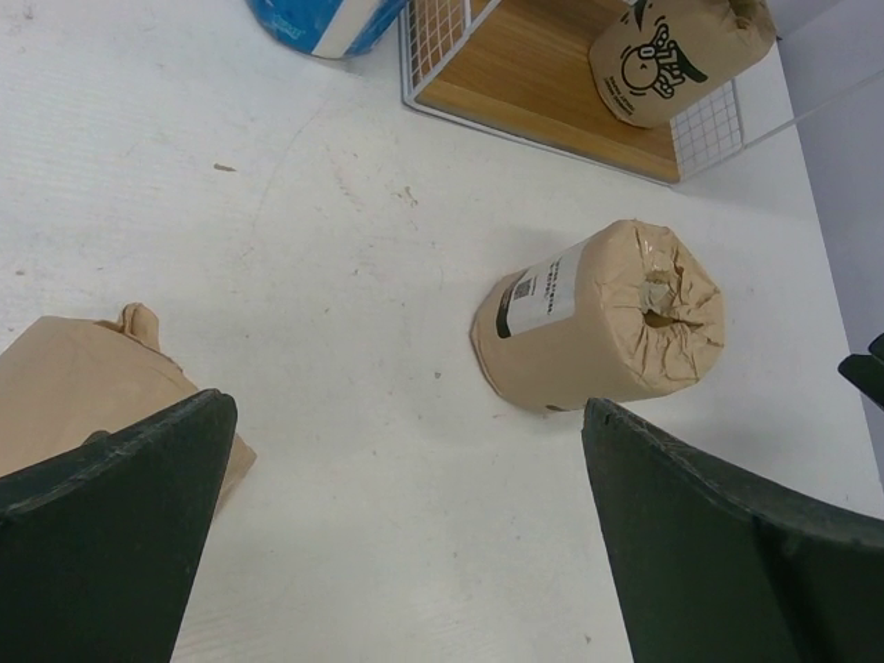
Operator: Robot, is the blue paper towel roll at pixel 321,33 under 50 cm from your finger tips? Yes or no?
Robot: yes
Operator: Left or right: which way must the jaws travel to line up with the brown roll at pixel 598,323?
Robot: right
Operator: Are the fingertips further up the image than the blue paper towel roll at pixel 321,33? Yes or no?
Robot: no
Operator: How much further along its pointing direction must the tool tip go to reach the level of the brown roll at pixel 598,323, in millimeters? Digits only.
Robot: 134
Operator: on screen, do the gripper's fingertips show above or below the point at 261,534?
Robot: above
